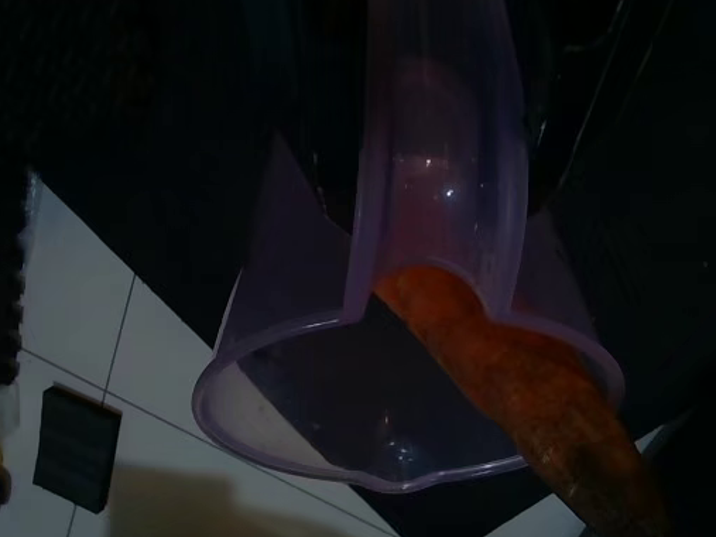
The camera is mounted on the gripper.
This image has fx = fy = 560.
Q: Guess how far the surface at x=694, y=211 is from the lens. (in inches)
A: The surface at x=694, y=211 sits about 26.5in away.
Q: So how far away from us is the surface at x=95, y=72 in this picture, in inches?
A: Roughly 28.6in from the viewpoint.
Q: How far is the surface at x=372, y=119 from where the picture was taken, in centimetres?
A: About 7.4cm from the camera.
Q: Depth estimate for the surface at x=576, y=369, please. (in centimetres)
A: It's roughly 12.9cm from the lens.
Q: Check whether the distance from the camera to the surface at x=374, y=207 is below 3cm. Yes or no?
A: no
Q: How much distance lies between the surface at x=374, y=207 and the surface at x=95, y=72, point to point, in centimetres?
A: approx 76.9cm
